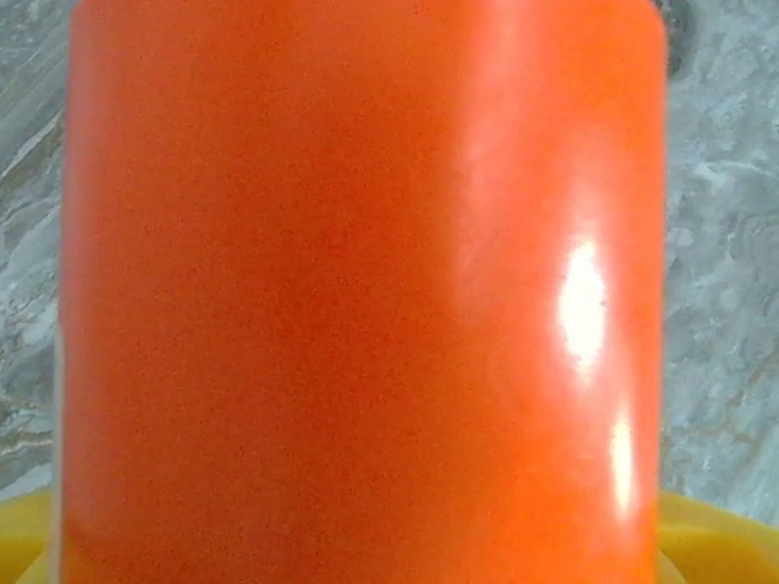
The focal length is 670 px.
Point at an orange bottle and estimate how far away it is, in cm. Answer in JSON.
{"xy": [359, 286], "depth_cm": 4.8}
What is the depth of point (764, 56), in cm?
39.3
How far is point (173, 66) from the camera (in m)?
0.050
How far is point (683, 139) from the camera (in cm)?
36.7
